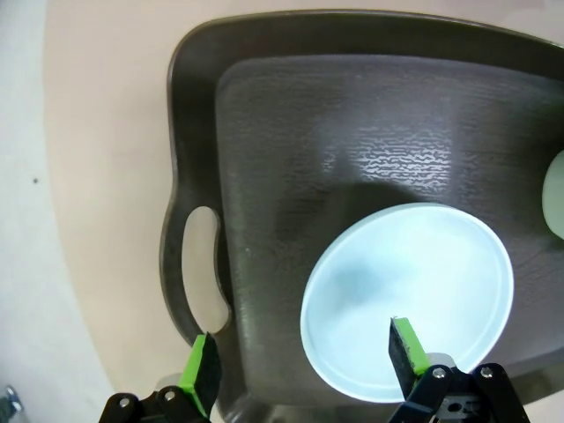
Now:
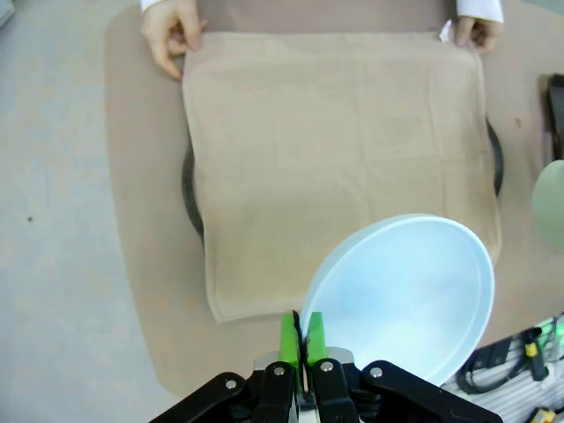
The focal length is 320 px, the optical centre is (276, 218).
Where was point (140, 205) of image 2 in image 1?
[129, 291]
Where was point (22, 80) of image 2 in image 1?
out of view
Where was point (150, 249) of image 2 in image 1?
[149, 358]
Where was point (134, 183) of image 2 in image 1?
[115, 253]
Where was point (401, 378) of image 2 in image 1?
on the gripper
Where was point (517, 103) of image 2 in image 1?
out of view
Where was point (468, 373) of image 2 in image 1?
out of view
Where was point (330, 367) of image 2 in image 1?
on the gripper
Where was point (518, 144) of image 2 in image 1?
out of view
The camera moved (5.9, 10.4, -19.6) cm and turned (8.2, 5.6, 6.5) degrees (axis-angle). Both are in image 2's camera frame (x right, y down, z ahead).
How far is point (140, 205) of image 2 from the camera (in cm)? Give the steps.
Same point in image 1: (129, 291)
Lens distortion: too large to triangulate
Depth by eye ≈ 37.3 cm
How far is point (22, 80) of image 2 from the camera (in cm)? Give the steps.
Same point in image 1: out of view, so can't triangulate
Depth by eye ≈ 35.0 cm
